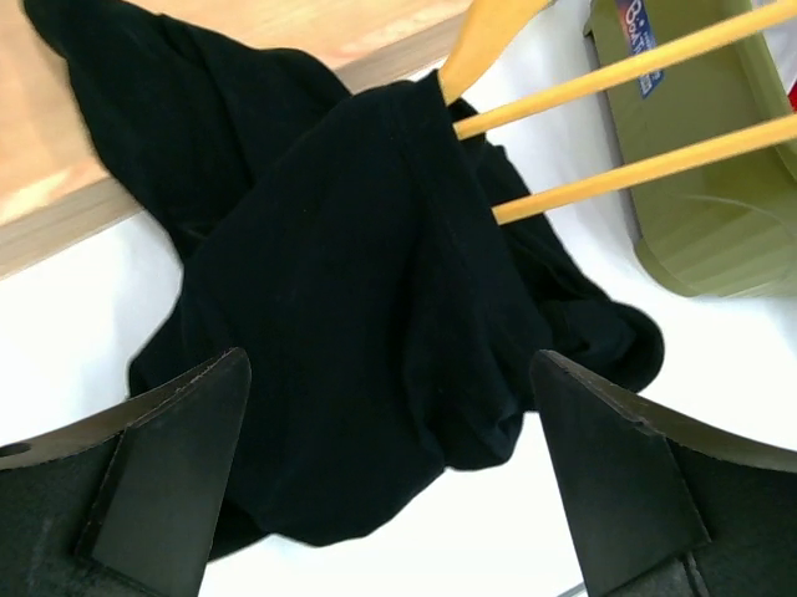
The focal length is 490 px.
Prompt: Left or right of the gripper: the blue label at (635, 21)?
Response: Right, I think.

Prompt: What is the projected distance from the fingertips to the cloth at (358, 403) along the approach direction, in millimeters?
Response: 36 mm or so.

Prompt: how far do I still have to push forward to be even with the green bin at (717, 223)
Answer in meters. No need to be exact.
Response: Close to 0.18 m.

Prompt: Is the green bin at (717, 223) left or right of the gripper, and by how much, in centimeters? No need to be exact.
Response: Should be 22 cm right.

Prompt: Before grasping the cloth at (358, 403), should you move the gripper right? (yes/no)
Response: no

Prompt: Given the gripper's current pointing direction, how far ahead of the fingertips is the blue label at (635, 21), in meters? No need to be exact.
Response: 0.36 m more.

